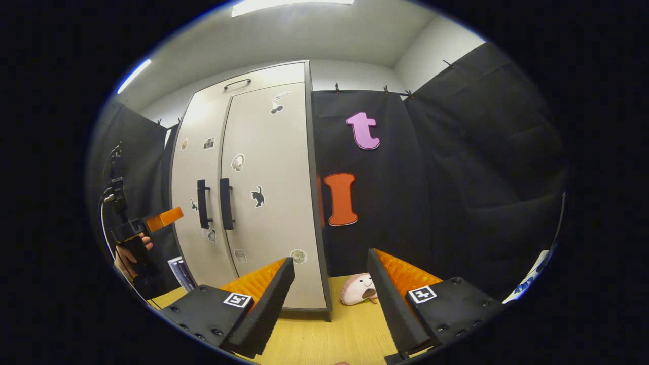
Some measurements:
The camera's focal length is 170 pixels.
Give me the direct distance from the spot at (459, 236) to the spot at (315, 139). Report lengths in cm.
94.4cm
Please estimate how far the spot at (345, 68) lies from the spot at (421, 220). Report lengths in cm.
200.3cm
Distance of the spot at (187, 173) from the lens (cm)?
39.5cm
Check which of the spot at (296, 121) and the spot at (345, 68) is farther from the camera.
the spot at (345, 68)
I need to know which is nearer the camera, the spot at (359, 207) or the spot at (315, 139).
the spot at (315, 139)
